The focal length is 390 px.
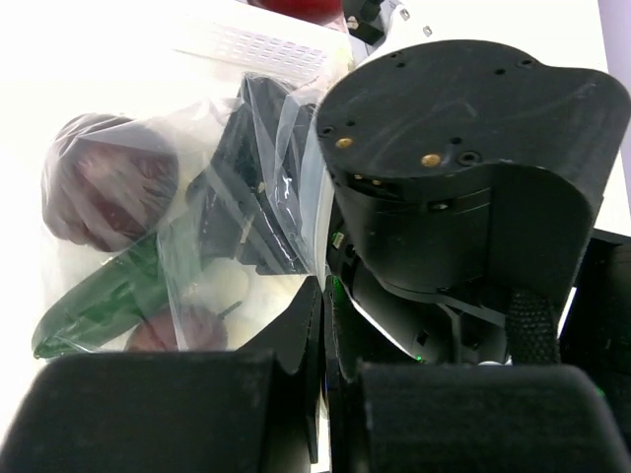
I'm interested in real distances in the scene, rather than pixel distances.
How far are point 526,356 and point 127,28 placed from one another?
13.77 inches

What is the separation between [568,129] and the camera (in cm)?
7.1

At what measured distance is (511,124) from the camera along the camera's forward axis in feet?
0.246

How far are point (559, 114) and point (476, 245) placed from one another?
33 mm

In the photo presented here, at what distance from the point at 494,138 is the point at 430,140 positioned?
1.2 cm

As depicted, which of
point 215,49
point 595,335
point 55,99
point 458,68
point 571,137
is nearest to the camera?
point 571,137

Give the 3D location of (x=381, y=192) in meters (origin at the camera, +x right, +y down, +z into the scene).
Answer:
(0.013, -0.009, 0.080)

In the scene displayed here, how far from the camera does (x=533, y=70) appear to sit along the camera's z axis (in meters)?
0.082

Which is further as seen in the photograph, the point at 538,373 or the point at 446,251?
the point at 446,251

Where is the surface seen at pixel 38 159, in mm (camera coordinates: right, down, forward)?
(-194, -54, 262)

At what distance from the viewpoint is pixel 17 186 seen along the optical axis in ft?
0.835

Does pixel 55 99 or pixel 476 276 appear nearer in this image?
pixel 476 276

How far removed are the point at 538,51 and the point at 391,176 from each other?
570mm

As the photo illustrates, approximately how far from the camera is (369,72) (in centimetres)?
9.9

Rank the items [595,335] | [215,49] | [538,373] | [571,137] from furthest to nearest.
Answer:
[215,49] → [595,335] → [571,137] → [538,373]

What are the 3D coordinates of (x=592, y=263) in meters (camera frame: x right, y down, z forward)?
(0.095, 0.009, 0.134)

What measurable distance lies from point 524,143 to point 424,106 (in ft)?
0.077

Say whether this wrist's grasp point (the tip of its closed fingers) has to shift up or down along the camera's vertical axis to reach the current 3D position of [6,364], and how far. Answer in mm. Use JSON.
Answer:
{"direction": "down", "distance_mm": 60}

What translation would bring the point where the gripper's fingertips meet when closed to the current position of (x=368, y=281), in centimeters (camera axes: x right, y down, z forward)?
(1.8, -0.2, 0.2)

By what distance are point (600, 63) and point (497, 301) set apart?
0.657 m

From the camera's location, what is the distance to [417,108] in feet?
0.282

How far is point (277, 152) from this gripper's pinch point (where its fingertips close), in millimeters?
70

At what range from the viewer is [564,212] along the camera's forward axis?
0.073 m

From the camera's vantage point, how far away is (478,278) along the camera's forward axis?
0.104 meters

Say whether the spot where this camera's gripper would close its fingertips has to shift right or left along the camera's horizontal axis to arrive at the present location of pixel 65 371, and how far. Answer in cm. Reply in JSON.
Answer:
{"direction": "left", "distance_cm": 2.3}

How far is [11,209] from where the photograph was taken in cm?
25.1

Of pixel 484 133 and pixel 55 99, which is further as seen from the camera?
pixel 55 99
